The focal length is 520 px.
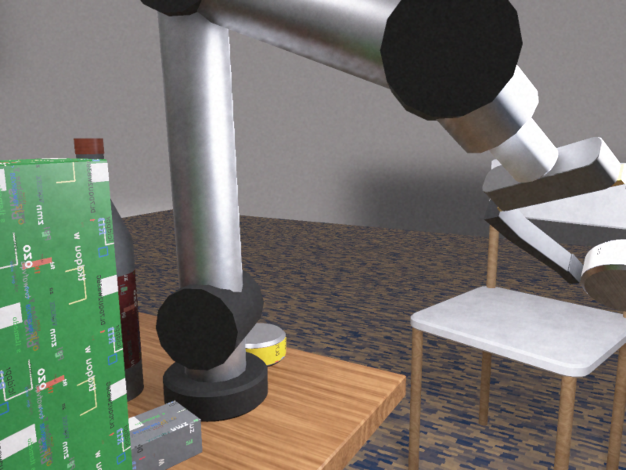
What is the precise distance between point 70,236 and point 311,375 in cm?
41.9

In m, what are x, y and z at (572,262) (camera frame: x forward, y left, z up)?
(0.531, -0.267, -0.029)

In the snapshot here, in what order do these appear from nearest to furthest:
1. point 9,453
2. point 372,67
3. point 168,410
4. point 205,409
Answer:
point 9,453, point 372,67, point 168,410, point 205,409

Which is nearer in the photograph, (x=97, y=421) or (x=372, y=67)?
(x=97, y=421)

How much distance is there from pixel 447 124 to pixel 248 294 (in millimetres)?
302

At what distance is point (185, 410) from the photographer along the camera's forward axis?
1.681 feet

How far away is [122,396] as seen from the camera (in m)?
0.36

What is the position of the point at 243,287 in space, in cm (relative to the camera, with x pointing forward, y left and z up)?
(59.4, 7.9, -6.0)

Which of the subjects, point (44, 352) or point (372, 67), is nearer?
point (44, 352)

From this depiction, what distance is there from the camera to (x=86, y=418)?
33.4cm

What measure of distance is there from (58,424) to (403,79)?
0.31 m

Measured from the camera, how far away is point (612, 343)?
1.17 meters

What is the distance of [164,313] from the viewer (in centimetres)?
54.8

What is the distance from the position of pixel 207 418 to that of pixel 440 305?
38.97 inches

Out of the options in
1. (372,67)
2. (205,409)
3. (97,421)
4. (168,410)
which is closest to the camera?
(97,421)

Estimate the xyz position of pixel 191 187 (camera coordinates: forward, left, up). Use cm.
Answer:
(53.2, 12.5, 4.9)

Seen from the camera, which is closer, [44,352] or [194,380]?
[44,352]

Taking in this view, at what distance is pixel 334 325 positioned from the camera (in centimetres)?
256.3

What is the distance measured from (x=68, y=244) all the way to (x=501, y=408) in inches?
69.51

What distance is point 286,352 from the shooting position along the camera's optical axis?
0.72m

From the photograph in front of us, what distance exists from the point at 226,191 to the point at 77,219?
237 millimetres

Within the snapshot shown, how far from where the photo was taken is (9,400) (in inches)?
11.36

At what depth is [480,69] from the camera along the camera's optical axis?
13.52 inches
